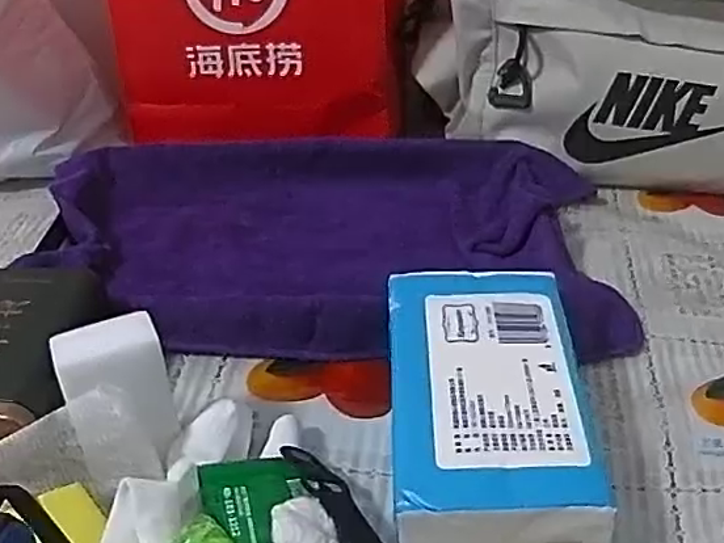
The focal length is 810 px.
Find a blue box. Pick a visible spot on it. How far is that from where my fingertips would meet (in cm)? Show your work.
Where the fingertips would meet: pixel (391, 511), depth ≈ 12.9 cm
Blue box: pixel (495, 453), depth ≈ 32.3 cm
Forward = object depth - fingertip depth = 32.3 - 12.9 = 19.4 cm
Right of the fingertips ≈ 4.4 cm
Down from the fingertips ≈ 3.0 cm
Straight-line distance = √(forward² + right² + down²) = √(19.4² + 4.4² + 3.0²) = 20.1 cm
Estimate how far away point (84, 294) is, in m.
0.41
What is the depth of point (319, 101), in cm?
62.4
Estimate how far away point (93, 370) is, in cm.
34.3
